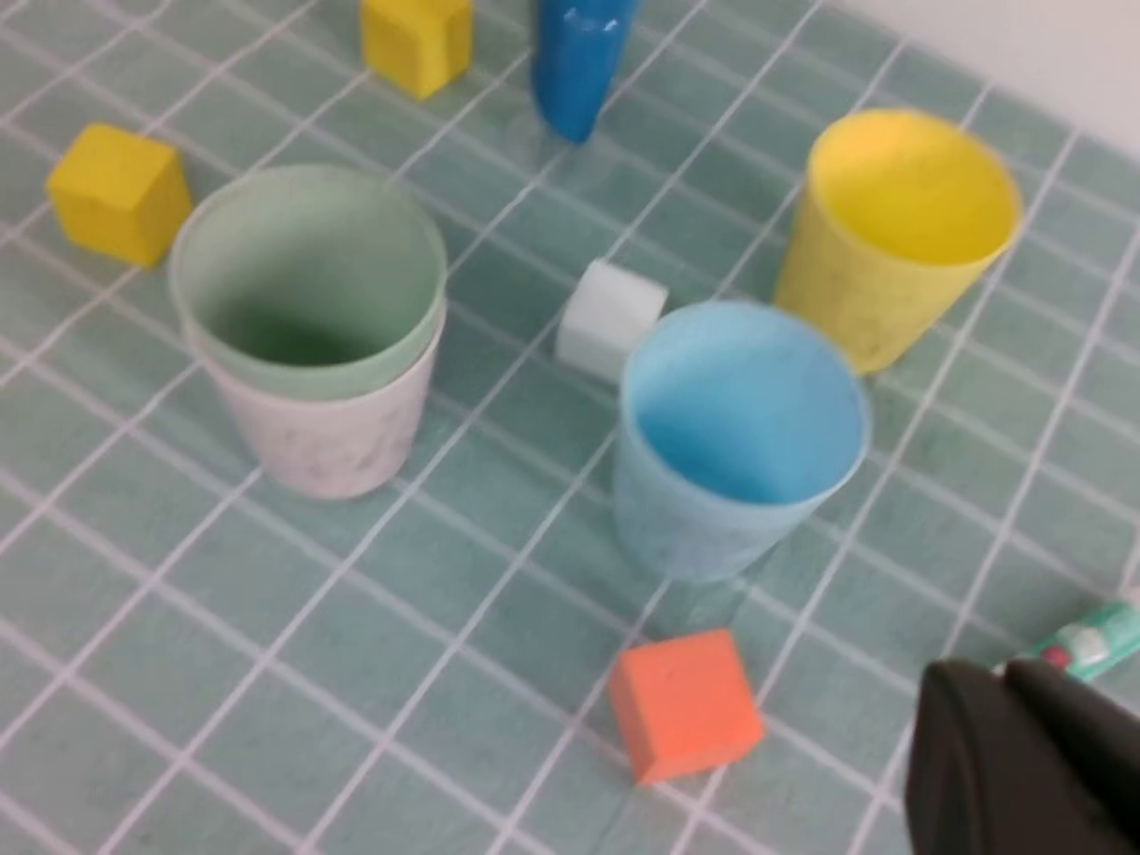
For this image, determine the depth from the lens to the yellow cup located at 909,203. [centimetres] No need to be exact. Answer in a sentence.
The range from the camera to the yellow cup located at 909,203 is 45 cm.
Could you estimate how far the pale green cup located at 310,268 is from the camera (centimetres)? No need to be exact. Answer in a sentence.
The pale green cup located at 310,268 lies at roughly 36 cm from the camera.
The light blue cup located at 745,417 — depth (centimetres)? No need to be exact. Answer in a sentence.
In this image, the depth of the light blue cup located at 745,417 is roughly 40 cm.
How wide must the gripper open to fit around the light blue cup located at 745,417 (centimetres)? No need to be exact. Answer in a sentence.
The real width of the light blue cup located at 745,417 is roughly 10 cm.
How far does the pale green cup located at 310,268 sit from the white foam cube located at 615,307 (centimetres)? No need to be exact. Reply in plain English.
Straight-line distance, the white foam cube located at 615,307 to the pale green cup located at 310,268: 13 cm.
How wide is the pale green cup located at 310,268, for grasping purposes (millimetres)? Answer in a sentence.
The width across the pale green cup located at 310,268 works out to 80 mm.
